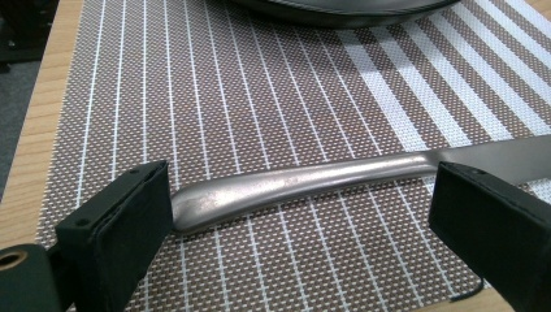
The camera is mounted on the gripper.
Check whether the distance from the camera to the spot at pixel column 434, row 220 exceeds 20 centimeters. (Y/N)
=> N
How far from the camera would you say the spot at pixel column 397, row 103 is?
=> The depth is 14 centimeters.
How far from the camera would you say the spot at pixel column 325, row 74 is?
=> Approximately 15 centimeters.
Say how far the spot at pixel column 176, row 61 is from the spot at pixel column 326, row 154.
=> Estimated: 10 centimeters.
